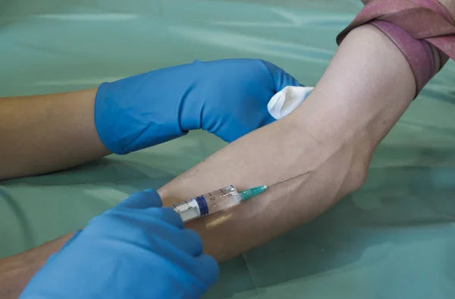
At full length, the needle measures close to 1.5 in.
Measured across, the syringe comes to 0.6 in.
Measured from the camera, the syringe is 21.0 in away.
